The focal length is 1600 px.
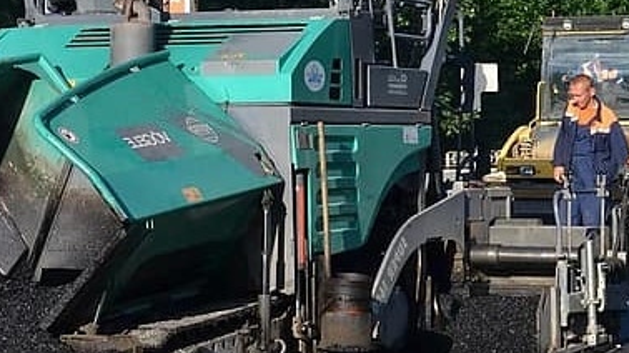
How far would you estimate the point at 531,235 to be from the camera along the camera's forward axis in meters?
10.0

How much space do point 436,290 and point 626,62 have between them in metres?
8.01

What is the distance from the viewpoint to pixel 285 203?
26.6 feet

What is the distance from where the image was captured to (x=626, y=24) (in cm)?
1709

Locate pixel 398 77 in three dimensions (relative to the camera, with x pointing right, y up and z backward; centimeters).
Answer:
(49, 57, -924)

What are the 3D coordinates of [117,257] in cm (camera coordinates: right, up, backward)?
(-87, -36, -717)

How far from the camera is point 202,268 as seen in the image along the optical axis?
811 cm

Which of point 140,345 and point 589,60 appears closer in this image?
point 140,345

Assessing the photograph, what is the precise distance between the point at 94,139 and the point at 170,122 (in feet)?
2.06

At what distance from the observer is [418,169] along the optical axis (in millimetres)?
9555

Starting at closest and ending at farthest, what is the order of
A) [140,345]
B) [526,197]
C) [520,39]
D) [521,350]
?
[140,345], [521,350], [526,197], [520,39]

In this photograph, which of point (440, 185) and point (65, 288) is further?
point (440, 185)

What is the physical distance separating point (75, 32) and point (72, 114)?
162cm

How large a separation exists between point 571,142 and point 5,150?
456 centimetres

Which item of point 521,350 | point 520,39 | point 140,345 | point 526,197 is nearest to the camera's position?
point 140,345

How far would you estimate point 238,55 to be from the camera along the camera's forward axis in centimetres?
830

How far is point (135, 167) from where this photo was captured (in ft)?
23.6

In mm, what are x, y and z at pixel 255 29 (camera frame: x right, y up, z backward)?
(-316, 790, -8599)

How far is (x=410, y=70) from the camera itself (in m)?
9.37

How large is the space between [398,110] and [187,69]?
4.89 feet

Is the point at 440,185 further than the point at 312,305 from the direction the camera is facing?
Yes

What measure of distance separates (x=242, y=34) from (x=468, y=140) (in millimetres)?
2290

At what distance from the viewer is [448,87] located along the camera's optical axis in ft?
33.8
